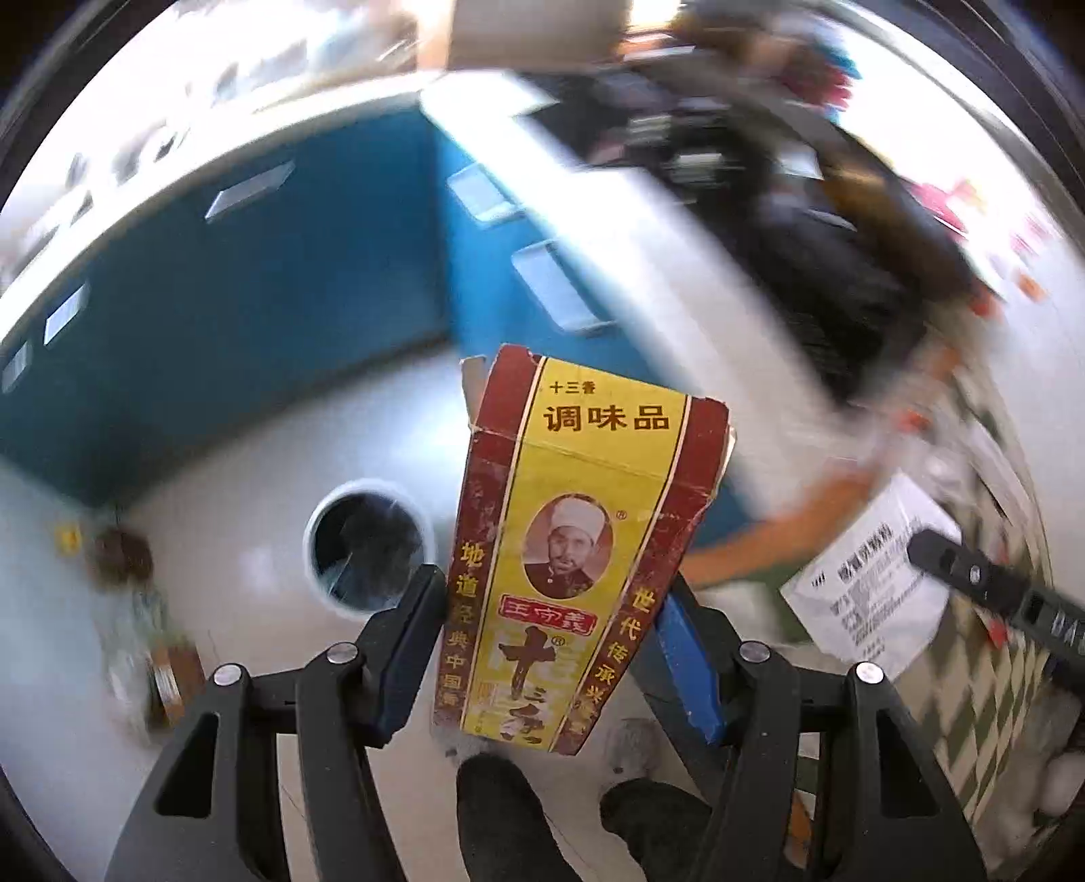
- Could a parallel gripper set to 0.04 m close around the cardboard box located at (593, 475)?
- no
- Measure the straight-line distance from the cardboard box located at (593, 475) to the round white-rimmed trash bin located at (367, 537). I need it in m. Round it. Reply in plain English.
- It's about 0.82 m.
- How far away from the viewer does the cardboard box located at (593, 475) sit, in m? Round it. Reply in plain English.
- 0.09 m or so.
